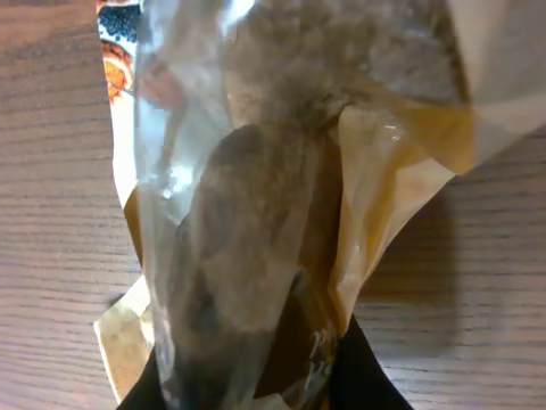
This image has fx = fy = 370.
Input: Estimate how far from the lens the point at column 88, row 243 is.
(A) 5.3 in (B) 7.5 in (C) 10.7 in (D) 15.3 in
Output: (A)
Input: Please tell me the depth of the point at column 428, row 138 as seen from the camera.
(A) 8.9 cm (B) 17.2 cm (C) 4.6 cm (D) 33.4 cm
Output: (A)
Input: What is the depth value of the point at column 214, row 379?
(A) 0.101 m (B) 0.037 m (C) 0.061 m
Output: (C)
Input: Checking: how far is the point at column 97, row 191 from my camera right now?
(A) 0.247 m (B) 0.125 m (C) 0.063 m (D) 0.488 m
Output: (B)
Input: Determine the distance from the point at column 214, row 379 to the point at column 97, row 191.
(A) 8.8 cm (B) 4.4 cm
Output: (A)
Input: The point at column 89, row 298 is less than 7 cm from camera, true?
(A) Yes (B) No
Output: (B)
